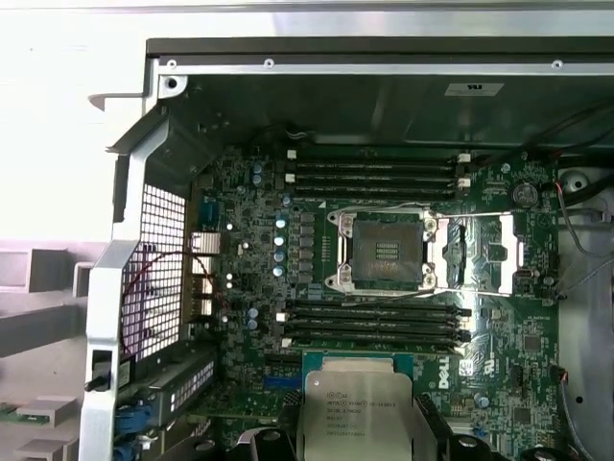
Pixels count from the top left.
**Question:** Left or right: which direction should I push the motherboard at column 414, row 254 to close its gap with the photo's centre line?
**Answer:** Left.

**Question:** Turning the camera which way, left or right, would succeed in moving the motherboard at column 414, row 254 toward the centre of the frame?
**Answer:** Right.

